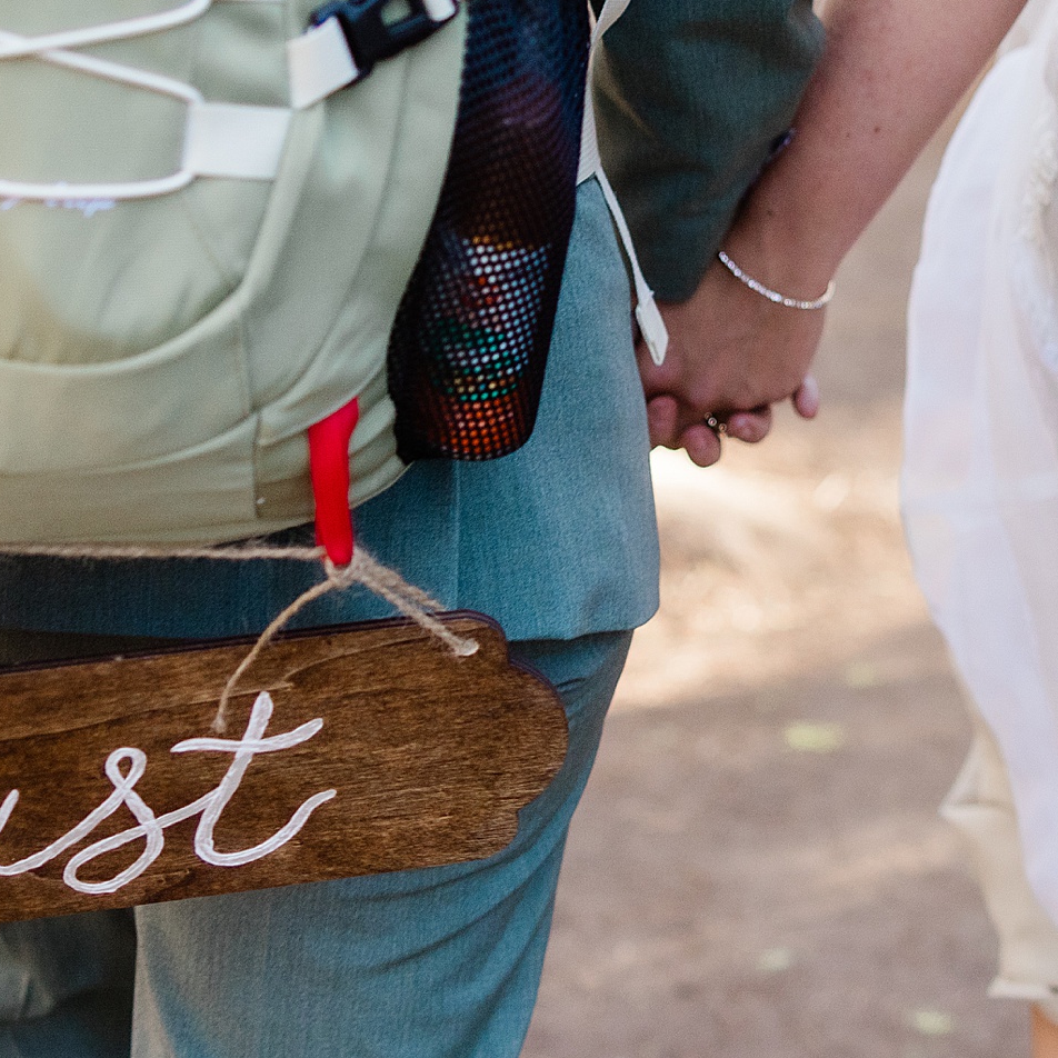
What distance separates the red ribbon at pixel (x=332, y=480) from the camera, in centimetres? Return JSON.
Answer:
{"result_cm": 128.9}
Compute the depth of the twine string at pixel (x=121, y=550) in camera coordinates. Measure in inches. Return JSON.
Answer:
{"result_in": 51.5}
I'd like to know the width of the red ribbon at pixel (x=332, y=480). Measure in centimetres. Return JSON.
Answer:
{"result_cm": 1.3}
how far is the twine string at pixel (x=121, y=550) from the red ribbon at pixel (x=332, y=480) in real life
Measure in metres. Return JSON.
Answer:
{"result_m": 0.085}
